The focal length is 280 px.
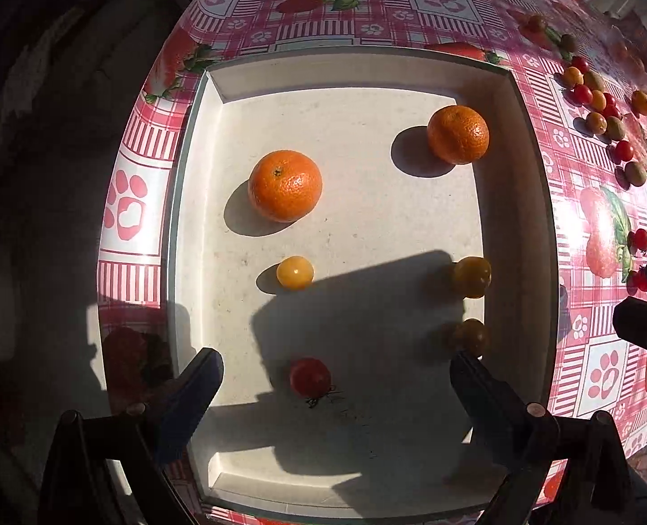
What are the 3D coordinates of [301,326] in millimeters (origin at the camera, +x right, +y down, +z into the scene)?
(-13, 37, 156)

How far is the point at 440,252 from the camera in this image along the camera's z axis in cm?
15.1

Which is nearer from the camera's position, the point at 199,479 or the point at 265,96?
the point at 199,479

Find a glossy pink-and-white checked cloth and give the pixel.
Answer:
(603, 360)

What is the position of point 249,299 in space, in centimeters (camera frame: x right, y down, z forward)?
(-4.5, 2.2, 16.1)

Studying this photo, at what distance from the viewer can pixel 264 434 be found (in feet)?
0.50

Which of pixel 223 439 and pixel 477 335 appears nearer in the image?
pixel 477 335

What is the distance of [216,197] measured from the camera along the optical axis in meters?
0.17

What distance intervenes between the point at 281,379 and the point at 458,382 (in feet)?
0.34

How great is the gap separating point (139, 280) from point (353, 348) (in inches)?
5.75

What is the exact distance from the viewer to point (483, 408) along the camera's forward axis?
7.3 cm

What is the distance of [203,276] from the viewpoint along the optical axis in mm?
166

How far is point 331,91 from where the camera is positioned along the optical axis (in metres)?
0.17

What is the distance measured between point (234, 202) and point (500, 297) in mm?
178

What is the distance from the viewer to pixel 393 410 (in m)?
0.15

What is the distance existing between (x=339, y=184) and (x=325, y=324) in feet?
0.27

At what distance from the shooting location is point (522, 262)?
0.14 meters
